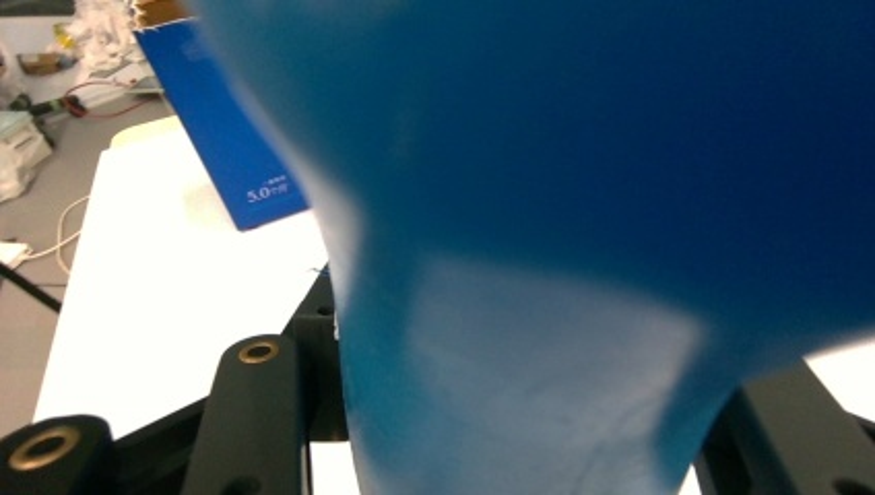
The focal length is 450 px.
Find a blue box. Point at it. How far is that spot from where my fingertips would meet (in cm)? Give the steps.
Where the fingertips would meet: pixel (472, 273), depth ~ 11.2 cm
Blue box: pixel (234, 135), depth ~ 32.6 cm
Forward = object depth - fingertip depth = 32.6 - 11.2 = 21.4 cm
Right of the fingertips ~ -15.7 cm
Down from the fingertips ~ -8.8 cm
Distance = sqrt(forward**2 + right**2 + down**2) = sqrt(21.4**2 + (-15.7)**2 + (-8.8)**2) = 28.0 cm
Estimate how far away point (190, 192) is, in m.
0.431
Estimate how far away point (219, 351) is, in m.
0.296
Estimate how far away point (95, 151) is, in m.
1.856
